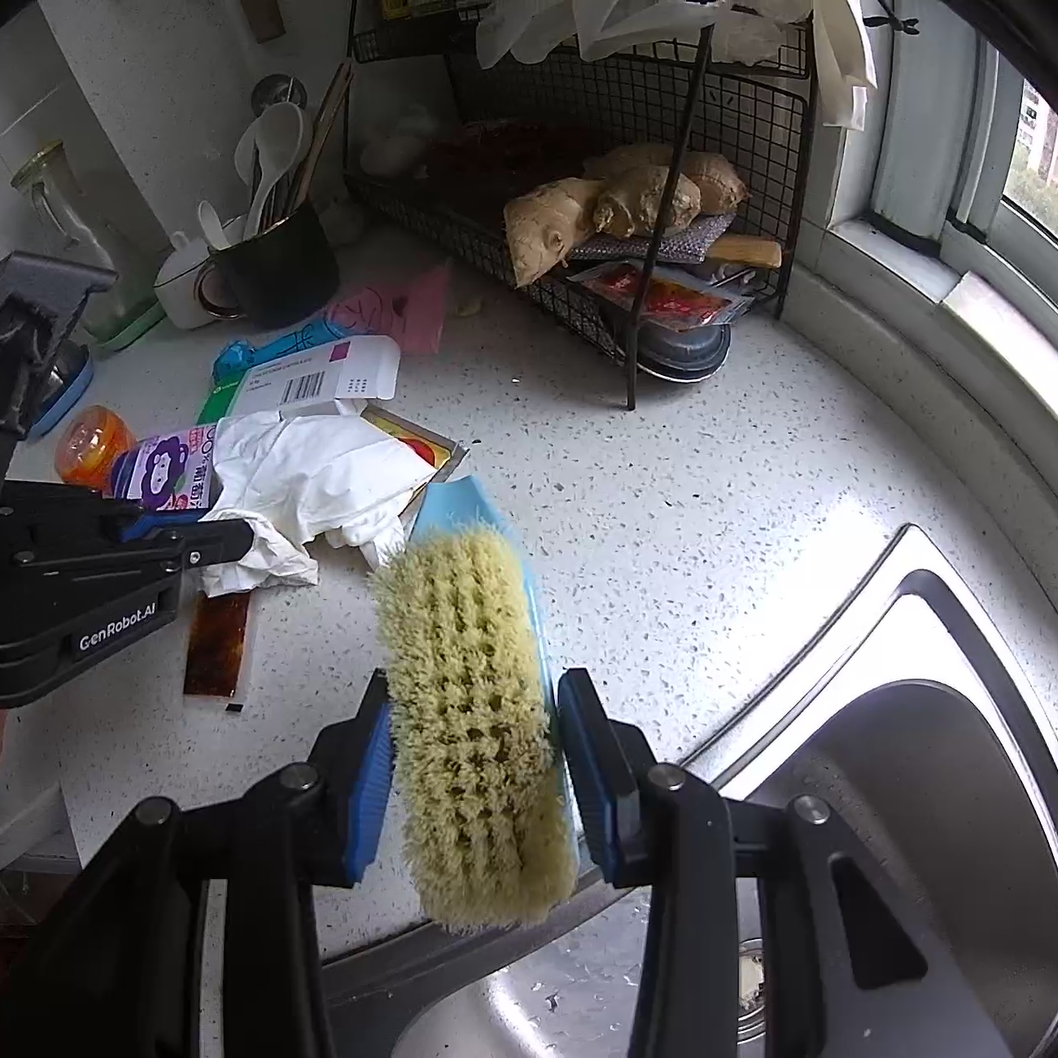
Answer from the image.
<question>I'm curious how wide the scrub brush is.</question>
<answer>3.1 centimetres</answer>
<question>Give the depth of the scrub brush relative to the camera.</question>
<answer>8.3 centimetres</answer>
